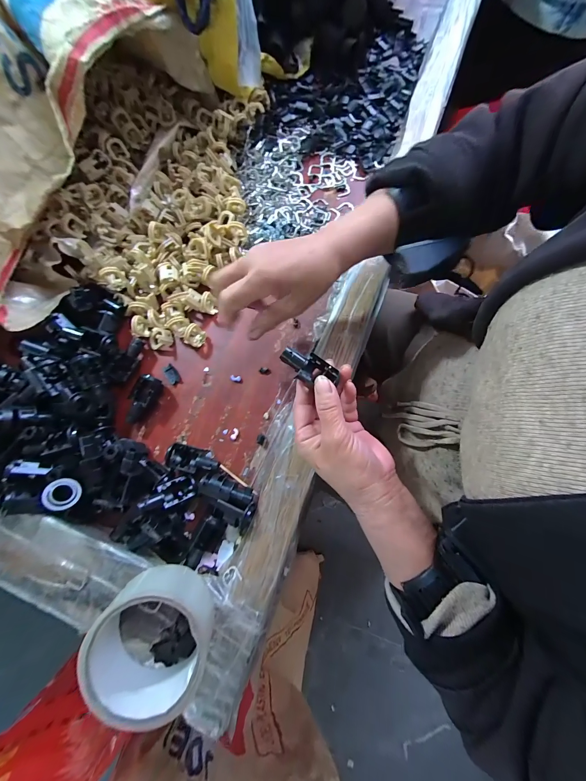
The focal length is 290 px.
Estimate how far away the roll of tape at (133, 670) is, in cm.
23.4
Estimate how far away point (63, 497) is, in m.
0.256
